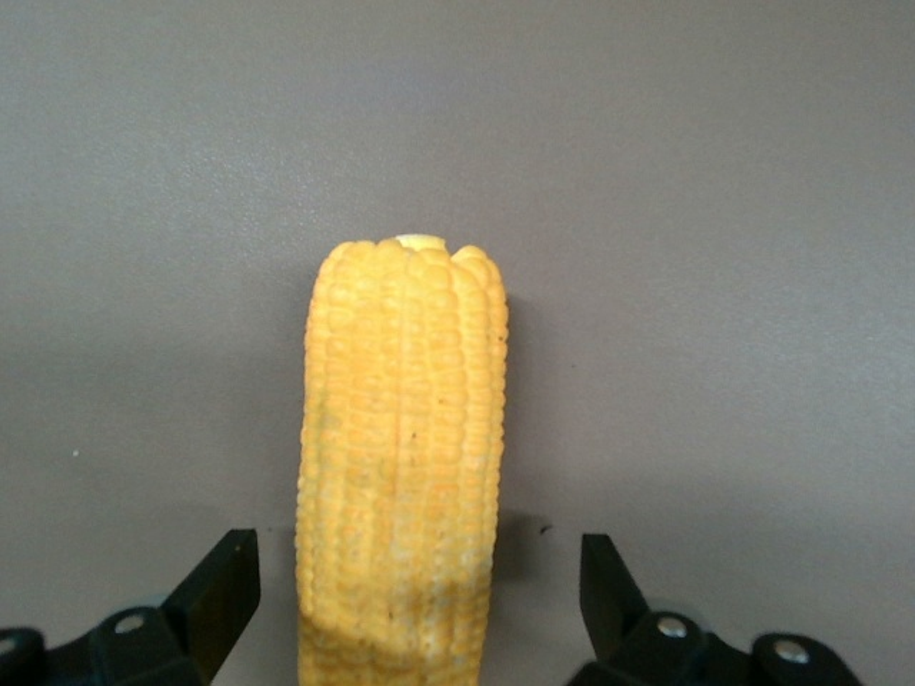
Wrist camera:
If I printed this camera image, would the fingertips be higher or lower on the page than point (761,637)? higher
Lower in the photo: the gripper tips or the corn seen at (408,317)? the gripper tips
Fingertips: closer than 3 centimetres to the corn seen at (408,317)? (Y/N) N
